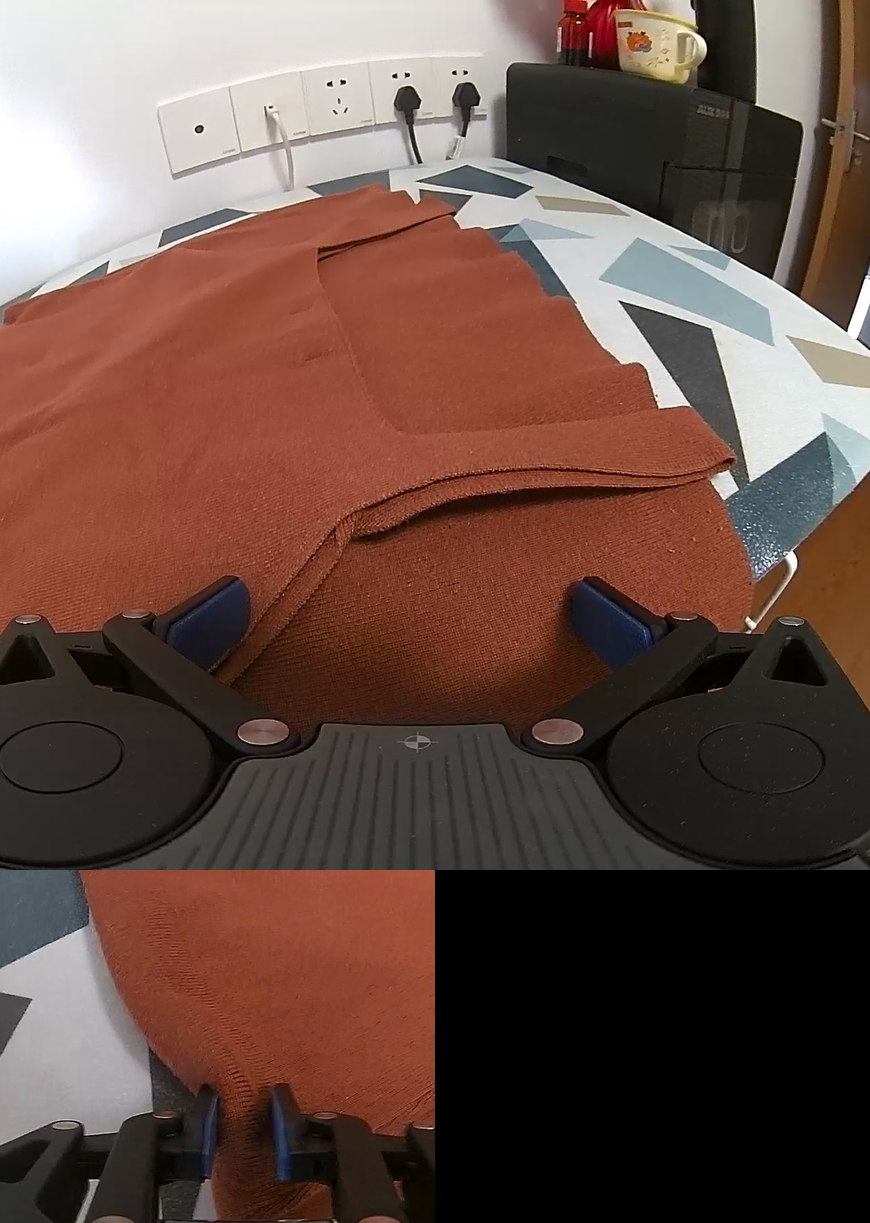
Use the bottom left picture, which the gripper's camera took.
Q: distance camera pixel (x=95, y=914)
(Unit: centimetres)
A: 21.2cm
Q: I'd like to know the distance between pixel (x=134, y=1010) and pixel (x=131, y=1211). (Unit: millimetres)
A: 134mm
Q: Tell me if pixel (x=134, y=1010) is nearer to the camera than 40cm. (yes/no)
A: yes
